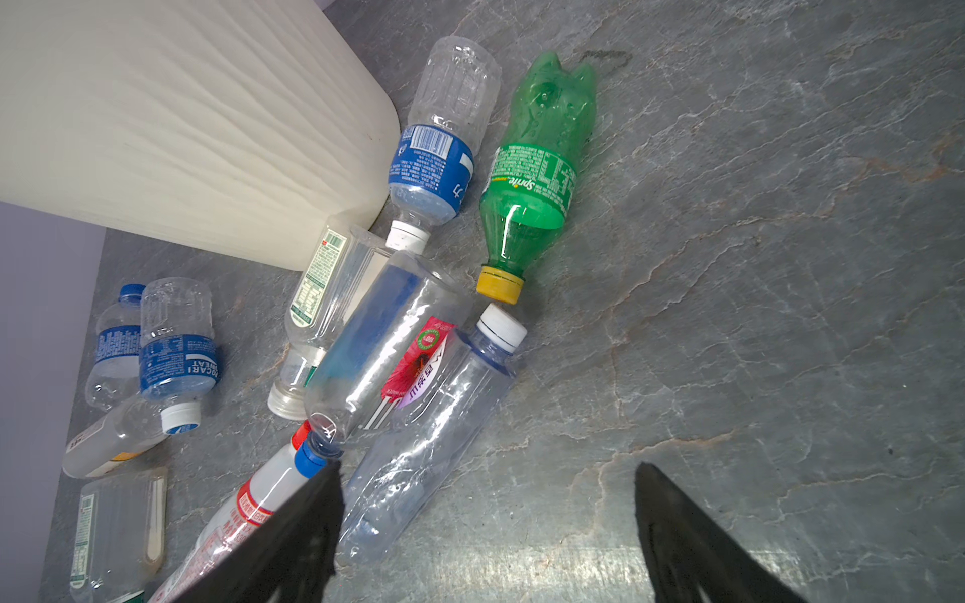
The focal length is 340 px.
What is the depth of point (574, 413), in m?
0.230
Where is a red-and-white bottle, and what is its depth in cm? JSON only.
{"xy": [250, 506], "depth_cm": 27.4}
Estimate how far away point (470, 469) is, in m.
0.251
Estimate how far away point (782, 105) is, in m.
0.217
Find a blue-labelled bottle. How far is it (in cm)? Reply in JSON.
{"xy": [177, 360], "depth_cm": 35.4}
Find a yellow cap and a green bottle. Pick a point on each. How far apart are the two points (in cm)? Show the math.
Yellow cap: at (501, 285), depth: about 22.4 cm
Green bottle: at (539, 172), depth: about 21.3 cm
Difference across the image: about 7.0 cm
Depth difference = 22.4 - 21.3 = 1.1 cm
Distance = sqrt(difference across the image^2 + depth difference^2) = sqrt(7.0^2 + 1.1^2) = 7.1 cm
